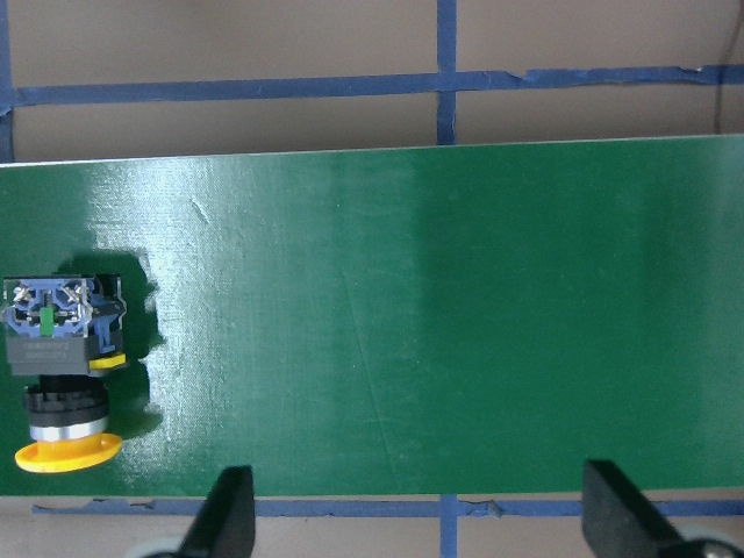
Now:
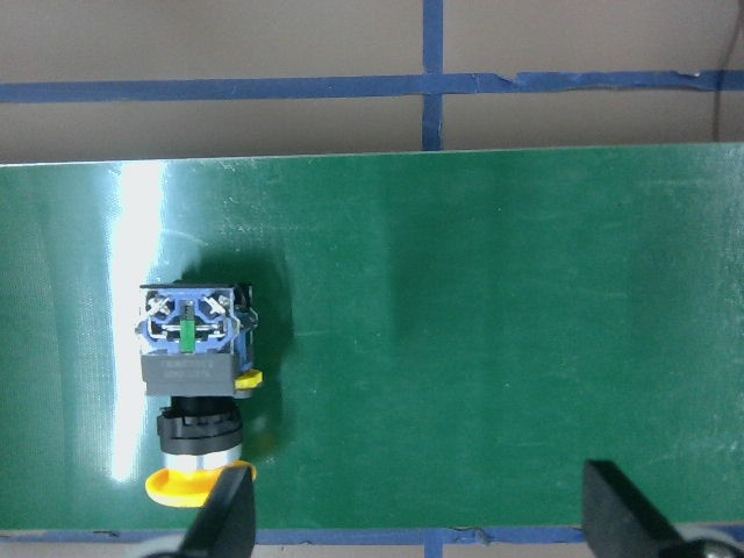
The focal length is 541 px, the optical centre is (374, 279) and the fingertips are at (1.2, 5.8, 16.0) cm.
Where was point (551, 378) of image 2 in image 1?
[561, 362]
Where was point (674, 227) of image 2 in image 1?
[679, 217]
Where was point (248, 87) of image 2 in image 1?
[273, 87]
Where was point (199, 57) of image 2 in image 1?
[227, 59]
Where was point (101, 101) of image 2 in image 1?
[136, 102]
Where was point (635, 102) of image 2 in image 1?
[640, 97]
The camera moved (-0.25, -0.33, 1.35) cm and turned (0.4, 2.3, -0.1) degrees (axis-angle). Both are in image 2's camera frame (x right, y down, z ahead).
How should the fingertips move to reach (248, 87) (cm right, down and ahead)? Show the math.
Match in image 1: (273, 87)
Lens distortion: small
With the camera's turn undone = (273, 87) rotated by (-0.4, -2.3, 0.1) degrees = (251, 89)
Shift in x = 251 − 248 = 3 px, too small to triangulate
Depth by eye ≈ 27.0 cm
Right of the camera = (x − centre x) × depth ÷ focal length = (248 − 374) × 27.0 ÷ 541 = -6.3 cm
Down from the camera = (y − centre y) × depth ÷ focal length = (87 − 279) × 27.0 ÷ 541 = -9.6 cm
Offset = (right, down, depth) − fingertips = (-6.3, -9.6, 27.0) − (1.2, 5.8, 16.0) = (-7.5, -15.4, 11.0) cm
Would the fingertips close on that exact spot? no
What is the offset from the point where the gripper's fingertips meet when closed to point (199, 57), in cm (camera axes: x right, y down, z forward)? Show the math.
Match in image 1: (227, 59)
Lens distortion: small
With the camera's turn undone = (227, 59) rotated by (-0.4, -2.3, 0.1) degrees = (204, 61)
Shift in x = 204 − 199 = 5 px, too small to triangulate
Depth by eye ≈ 26.9 cm
Right of the camera = (x − centre x) × depth ÷ focal length = (199 − 374) × 26.9 ÷ 541 = -8.7 cm
Down from the camera = (y − centre y) × depth ÷ focal length = (57 − 279) × 26.9 ÷ 541 = -11.0 cm
Offset = (right, down, depth) − fingertips = (-8.7, -11.0, 26.9) − (1.2, 5.8, 16.0) = (-9.9, -16.8, 10.9) cm
Would the fingertips close on that exact spot? no
